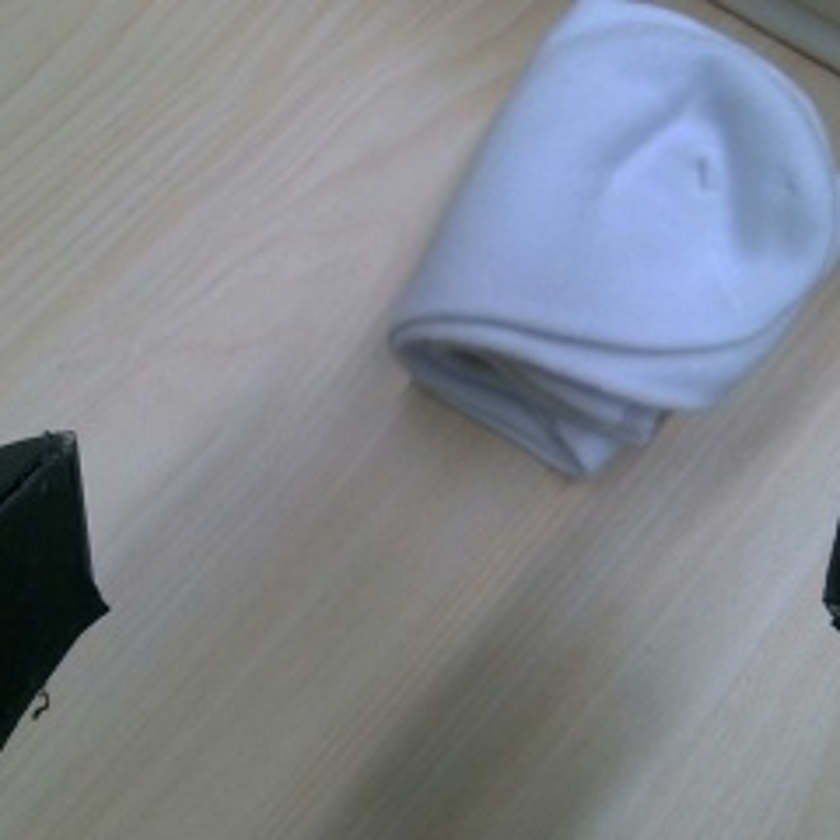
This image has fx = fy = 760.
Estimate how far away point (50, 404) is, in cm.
19.2
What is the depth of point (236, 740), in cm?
16.4
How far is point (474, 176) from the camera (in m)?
0.160
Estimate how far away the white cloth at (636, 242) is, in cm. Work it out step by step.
True size: about 9.3 cm
Edge pixels: (513, 438), (754, 56)
Size in the image = sqrt((754 - 513)^2 + (438 - 56)^2) = 452 px
Depth = focal length * true size / size in the image = 760 * 9.3 / 452 = 15.6 cm
